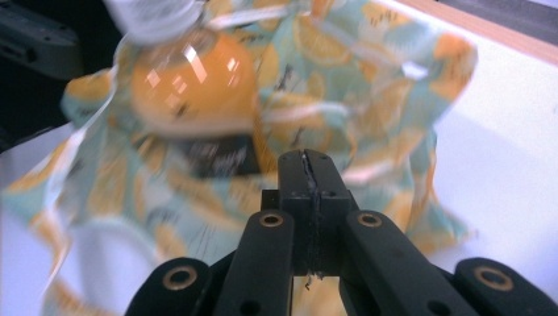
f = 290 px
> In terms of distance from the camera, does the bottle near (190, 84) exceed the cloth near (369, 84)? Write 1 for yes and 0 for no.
0
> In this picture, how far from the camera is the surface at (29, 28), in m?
0.155 meters
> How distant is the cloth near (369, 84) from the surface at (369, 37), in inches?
1.2 inches
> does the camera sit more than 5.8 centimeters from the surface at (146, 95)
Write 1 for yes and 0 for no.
1
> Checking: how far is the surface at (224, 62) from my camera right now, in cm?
12.0 centimeters
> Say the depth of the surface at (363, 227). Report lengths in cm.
6.9 centimeters
